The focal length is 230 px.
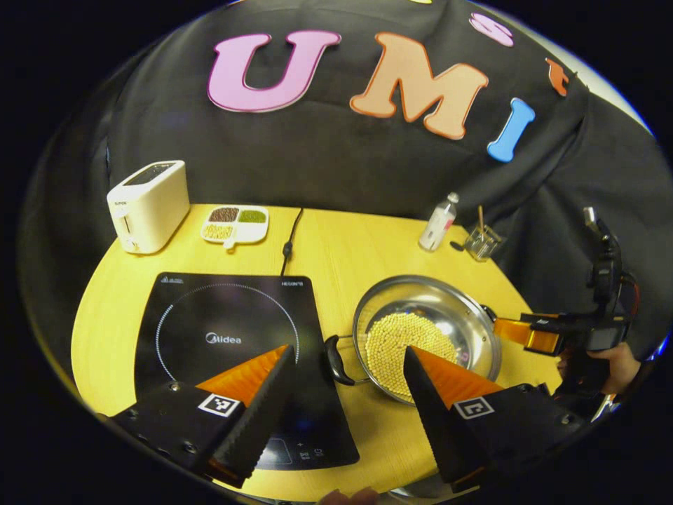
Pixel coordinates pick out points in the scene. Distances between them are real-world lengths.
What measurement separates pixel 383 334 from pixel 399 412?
0.459 feet

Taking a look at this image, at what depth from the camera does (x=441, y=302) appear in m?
0.362

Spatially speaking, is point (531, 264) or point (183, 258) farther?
point (531, 264)

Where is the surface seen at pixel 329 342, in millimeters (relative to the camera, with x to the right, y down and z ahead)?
(-11, 130, 264)

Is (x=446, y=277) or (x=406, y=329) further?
(x=446, y=277)

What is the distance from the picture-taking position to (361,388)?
0.823ft

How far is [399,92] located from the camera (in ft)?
1.248

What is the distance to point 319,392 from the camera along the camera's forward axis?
21.3cm

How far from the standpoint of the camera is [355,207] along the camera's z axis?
646 millimetres

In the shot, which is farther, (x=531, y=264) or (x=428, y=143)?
(x=531, y=264)

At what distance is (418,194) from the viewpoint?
2.053ft

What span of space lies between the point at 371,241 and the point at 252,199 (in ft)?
1.155

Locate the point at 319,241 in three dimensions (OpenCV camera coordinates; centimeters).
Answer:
(-4.0, -2.9, 51.8)

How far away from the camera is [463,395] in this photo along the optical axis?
7.0 centimetres

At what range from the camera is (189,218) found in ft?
1.615

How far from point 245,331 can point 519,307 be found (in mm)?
668

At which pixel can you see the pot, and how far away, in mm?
(425, 330), 342 mm

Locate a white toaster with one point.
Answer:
(148,205)

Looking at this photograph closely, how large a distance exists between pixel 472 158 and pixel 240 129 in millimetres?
644
